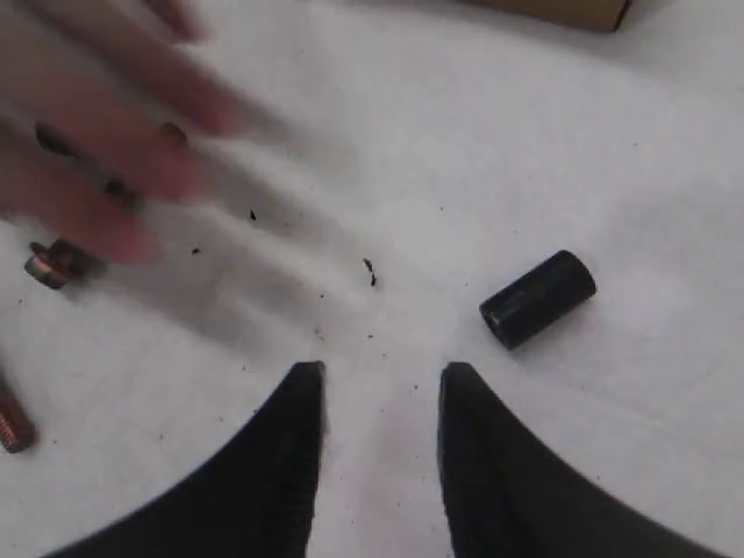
Camera-to-loose sleeve at column 537, row 298 range?

7 inches

